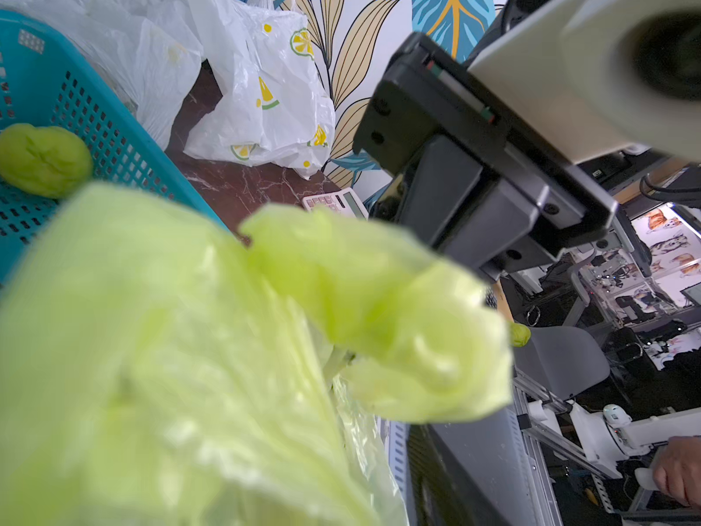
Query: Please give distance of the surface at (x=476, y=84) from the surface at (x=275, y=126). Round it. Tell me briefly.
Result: ~45 centimeters
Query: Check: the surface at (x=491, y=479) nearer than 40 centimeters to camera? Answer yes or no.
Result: no
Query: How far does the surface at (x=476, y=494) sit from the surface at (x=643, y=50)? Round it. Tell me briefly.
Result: ~9 centimeters
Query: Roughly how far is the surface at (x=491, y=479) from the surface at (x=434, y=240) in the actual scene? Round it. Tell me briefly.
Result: Best guess: 65 centimeters.
